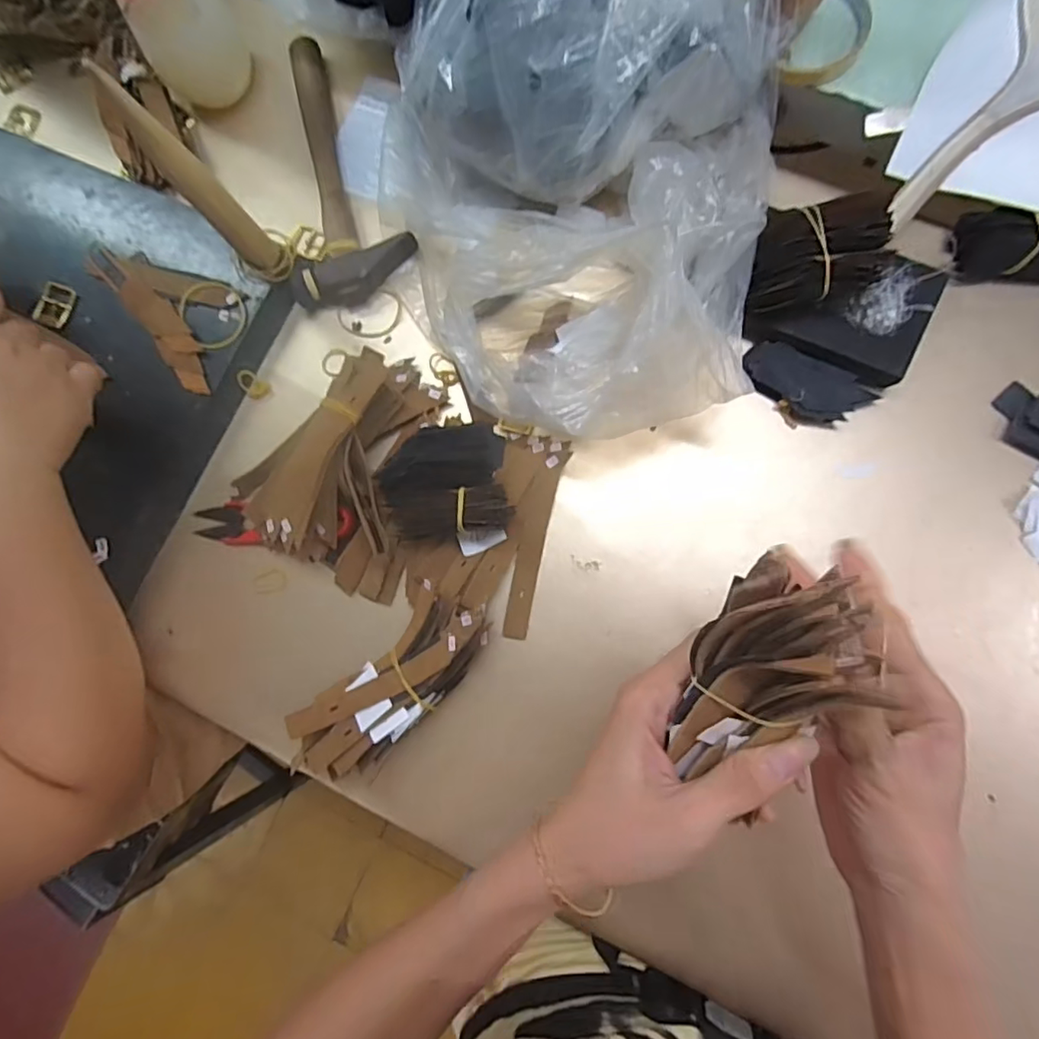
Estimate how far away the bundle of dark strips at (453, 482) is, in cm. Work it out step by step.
Opposite edges: (377, 488), (504, 488)
Physical size across the line of sight ≈ 8.4 cm
Size in pixels = 504 - 377 = 127 px
Focal length ≈ 570 px
Distance = focal length × physical size / size in pixels = 570 × 8.4 / 127 = 37.7 cm
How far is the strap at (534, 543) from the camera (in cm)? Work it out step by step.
Opposite edges: (555, 453), (509, 639)
Physical size across the line of sight ≈ 12.9 cm
Size in pixels = √((555 - 509)² + (639 - 453)²) = 192 px
Distance = focal length × physical size / size in pixels = 570 × 12.9 / 192 = 38.3 cm
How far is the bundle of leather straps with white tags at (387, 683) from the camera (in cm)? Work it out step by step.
Opposite edges: (310, 776), (483, 608)
Physical size across the line of sight ≈ 15.3 cm
Size in pixels = √((483 - 310)² + (776 - 608)²) = 241 px
Distance = focal length × physical size / size in pixels = 570 × 15.3 / 241 = 36.2 cm
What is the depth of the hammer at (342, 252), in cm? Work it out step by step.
Opposite edges: (314, 39), (313, 312)
Physical size across the line of sight ≈ 20.5 cm
Size in pixels = √((314 - 313)² + (312 - 39)²) = 273 px
Distance = focal length × physical size / size in pixels = 570 × 20.5 / 273 = 42.8 cm
